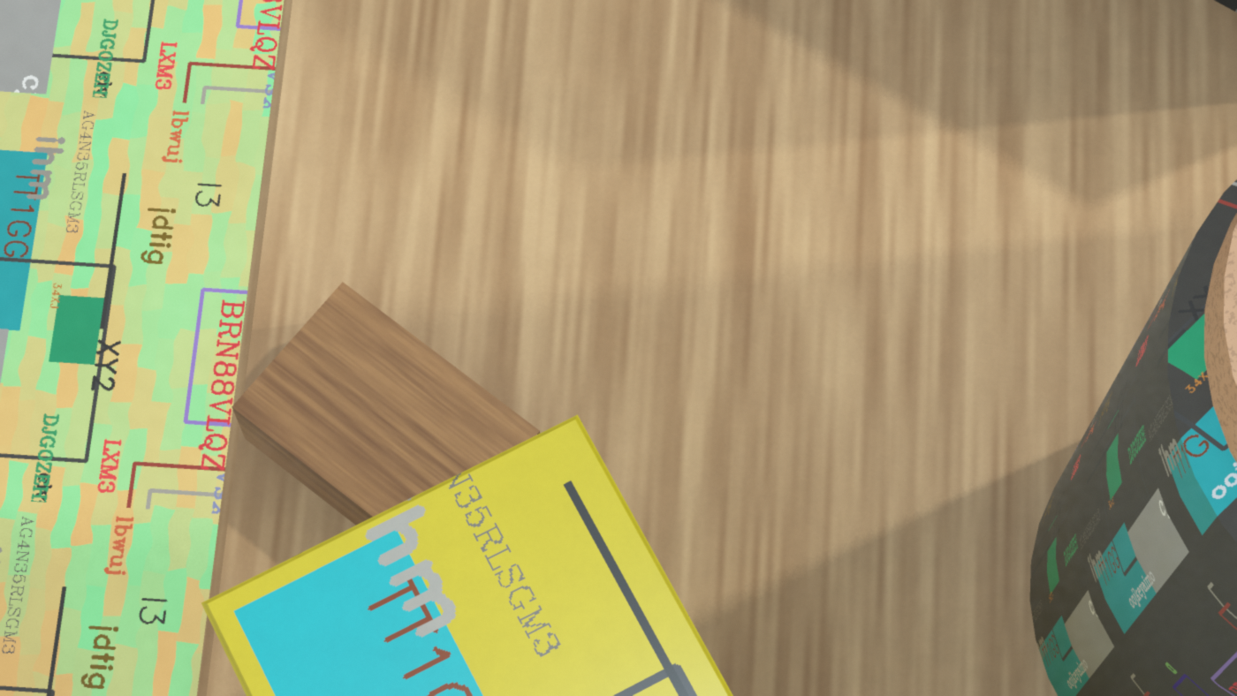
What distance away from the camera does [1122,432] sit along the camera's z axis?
0.363 meters

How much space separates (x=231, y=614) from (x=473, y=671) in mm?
36

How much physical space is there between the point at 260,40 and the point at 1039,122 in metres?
0.899

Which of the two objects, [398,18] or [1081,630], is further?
[398,18]

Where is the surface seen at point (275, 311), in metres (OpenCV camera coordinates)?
(-0.062, -0.007, 0.465)

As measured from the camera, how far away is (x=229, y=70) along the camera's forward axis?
132.4 centimetres

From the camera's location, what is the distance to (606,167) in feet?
1.558

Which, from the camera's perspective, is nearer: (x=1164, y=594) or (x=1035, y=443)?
(x=1164, y=594)

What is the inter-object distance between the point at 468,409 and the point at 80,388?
858 mm

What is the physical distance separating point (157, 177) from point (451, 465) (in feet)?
2.943

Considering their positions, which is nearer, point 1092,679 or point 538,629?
point 538,629

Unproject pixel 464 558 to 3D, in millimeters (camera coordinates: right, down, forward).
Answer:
(-22, 31, 375)

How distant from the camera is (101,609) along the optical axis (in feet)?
4.026

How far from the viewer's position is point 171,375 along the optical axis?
1.267m

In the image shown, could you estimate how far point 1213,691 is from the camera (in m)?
0.368

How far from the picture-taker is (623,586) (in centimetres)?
37.4

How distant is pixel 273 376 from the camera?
17.40 inches
